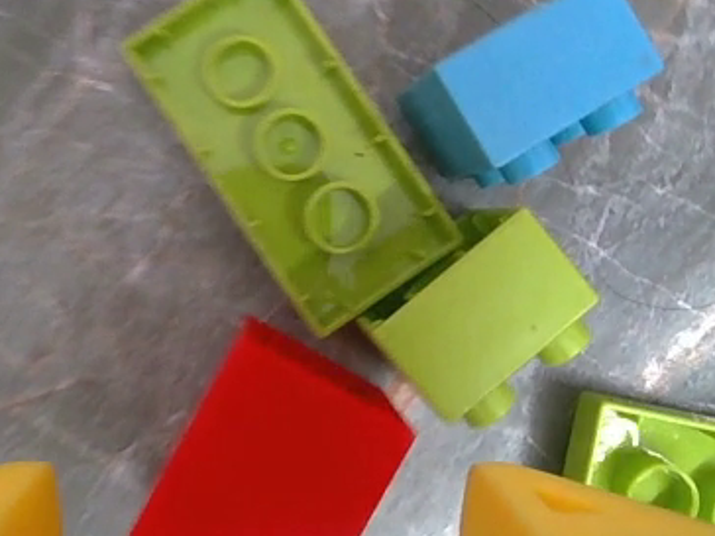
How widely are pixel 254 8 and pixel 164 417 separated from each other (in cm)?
8.0

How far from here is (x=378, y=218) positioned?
0.14 m

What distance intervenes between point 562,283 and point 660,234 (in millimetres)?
45

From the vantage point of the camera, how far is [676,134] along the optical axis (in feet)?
0.53

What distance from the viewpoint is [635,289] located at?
0.16 meters

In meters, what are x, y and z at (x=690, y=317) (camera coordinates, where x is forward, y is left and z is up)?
(0.163, -0.065, -0.009)

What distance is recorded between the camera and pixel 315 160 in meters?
0.14

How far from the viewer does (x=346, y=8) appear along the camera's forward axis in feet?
0.49

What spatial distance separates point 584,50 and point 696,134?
4.8cm

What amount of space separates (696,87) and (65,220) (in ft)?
0.42

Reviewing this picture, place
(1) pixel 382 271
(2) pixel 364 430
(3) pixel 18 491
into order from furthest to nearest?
(1) pixel 382 271 > (2) pixel 364 430 > (3) pixel 18 491

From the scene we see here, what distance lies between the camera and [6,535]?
0.241ft

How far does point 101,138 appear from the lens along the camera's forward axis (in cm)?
14.5

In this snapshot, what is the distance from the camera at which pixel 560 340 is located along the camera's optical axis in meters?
0.13

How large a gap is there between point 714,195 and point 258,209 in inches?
3.57

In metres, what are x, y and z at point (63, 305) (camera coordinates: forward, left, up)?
(0.146, 0.057, -0.007)

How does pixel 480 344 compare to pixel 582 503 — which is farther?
pixel 480 344

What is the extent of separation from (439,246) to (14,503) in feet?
0.29

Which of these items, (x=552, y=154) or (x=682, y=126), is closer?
(x=552, y=154)

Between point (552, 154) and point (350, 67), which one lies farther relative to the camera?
point (350, 67)

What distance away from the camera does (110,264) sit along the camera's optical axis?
0.15 metres

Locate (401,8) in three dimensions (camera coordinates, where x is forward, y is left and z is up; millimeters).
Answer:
(152, -9, 51)

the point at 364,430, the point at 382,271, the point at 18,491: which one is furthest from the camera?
the point at 382,271
